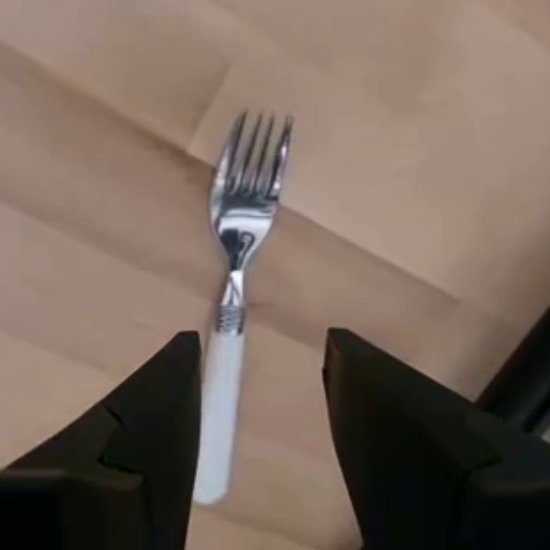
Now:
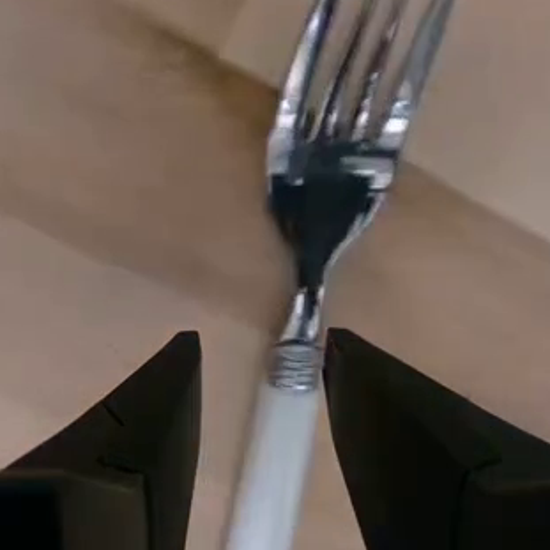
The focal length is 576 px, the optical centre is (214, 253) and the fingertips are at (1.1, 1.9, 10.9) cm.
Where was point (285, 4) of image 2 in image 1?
[217, 131]
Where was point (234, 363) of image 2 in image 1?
[193, 320]
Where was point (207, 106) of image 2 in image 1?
[181, 177]
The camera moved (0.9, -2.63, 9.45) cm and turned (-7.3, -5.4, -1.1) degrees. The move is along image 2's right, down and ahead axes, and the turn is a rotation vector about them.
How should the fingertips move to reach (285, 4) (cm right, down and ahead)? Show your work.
Same point in image 1: (217, 131)
Lens distortion: small
With the camera's turn undone = (217, 131) rotated by (7.3, 5.4, 1.1) degrees = (276, 51)
Parallax in y = 51 − 4 = 47 px
Pixels from centre = 51 − 253 = -202 px
Depth = (focal length × move down − pixels from centre × move ahead) / parallax = (576 × (-2.63) − (-202) × 9.45) / 47 = (-1514.88 − (-1908.9)) / 47 = 394.02 / 47 = 8.4 cm
Right of the camera = (x − centre x) × depth / focal length = (285 − 214) × 8.4 / 576 = 1.0 cm
Down from the camera = (y − centre y) × depth / focal length = (4 − 253) × 8.4 / 576 = -3.6 cm
From the fingertips = (right, down, depth) − fingertips = (1.0, -3.6, 8.4) − (1.1, 1.9, 10.9) = (-0.1, -5.5, -2.5) cm
If I closed now, would that point be between the fingertips? no
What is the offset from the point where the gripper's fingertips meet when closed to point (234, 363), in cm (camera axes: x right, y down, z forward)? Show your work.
Same point in image 1: (193, 320)
Lens distortion: small
With the camera's turn undone = (193, 320) rotated by (7.3, 5.4, 1.1) degrees = (247, 246)
Parallax in y = 246 − 363 = -117 px
Pixels from centre = 246 − 253 = -7 px
Depth = (focal length × move down − pixels from centre × move ahead) / parallax = (576 × (-2.63) − (-7) × 9.45) / (-117) = (-1514.88 − (-66.15)) / (-117) = -1448.73 / (-117) = 12.4 cm
Right of the camera = (x − centre x) × depth / focal length = (234 − 214) × 12.4 / 576 = 0.4 cm
Down from the camera = (y − centre y) × depth / focal length = (363 − 253) × 12.4 / 576 = 2.4 cm
From the fingertips = (right, down, depth) − fingertips = (0.4, 2.4, 12.4) − (1.1, 1.9, 10.9) = (-0.7, 0.5, 1.5) cm
If I closed now, would that point be between the fingertips? maybe
